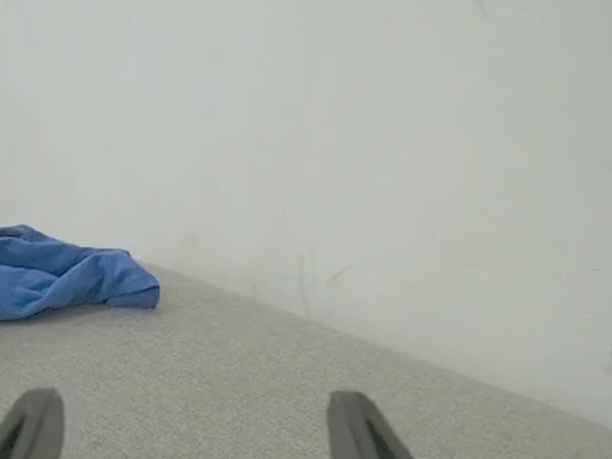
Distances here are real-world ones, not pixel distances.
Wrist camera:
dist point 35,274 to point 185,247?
26.8 cm
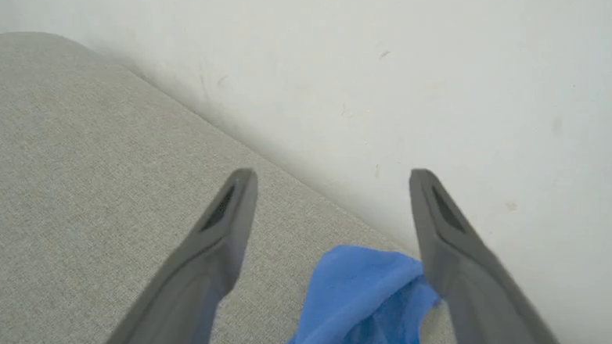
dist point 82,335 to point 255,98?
28.4 cm
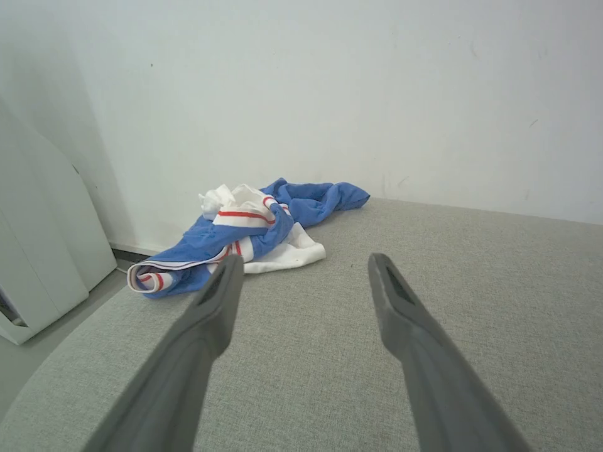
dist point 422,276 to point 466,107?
38.0 cm
